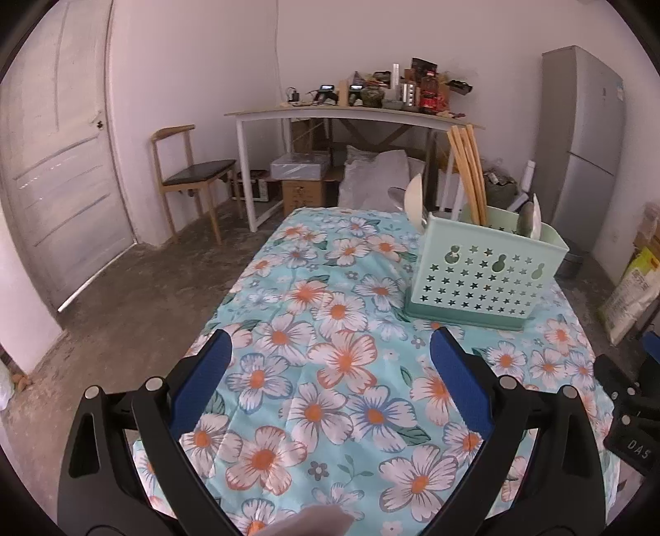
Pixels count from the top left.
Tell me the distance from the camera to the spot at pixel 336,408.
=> 20.3 cm
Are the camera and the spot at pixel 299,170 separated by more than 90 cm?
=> Yes
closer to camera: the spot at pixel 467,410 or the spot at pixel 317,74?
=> The spot at pixel 467,410
